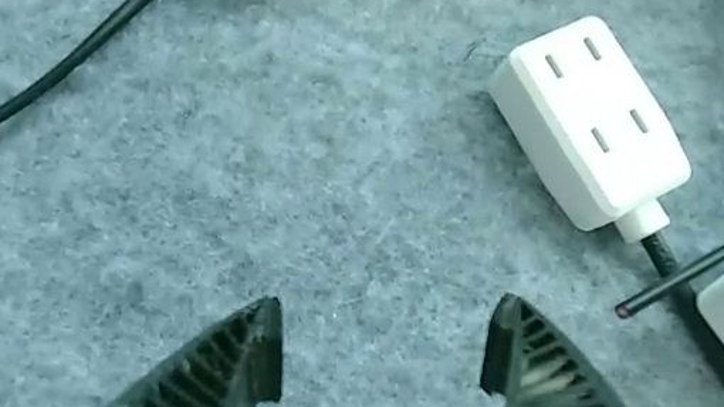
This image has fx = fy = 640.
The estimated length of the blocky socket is 2.3 inches.
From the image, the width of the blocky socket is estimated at 1.3 inches.
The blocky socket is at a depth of 6.3 inches.
